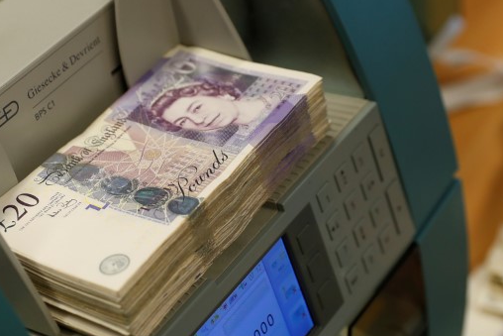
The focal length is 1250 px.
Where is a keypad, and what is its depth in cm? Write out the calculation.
Pixel: (363, 209)
Endpoints: (352, 292), (377, 126)
Size in the image = √((377 - 352)² + (292 - 126)²) = 168 px
True size ≈ 7.8 cm
Distance = focal length · true size / size in the image = 1250 · 7.8 / 168 = 58.0 cm
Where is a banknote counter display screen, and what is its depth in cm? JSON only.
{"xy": [252, 332], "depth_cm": 54.2}
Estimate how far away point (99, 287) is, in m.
0.48
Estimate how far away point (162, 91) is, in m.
0.56
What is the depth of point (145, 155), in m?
0.53
